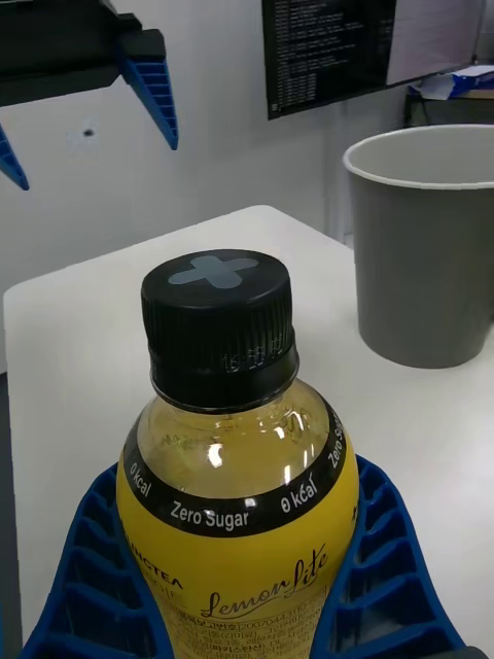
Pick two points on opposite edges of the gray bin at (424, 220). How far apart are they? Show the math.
True span: about 28.4 cm
Edges: (418, 129), (418, 366)
Span in pixels = 366 - 129 = 237 px
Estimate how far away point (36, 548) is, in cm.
36.2
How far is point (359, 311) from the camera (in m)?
0.526
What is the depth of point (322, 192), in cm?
210.7
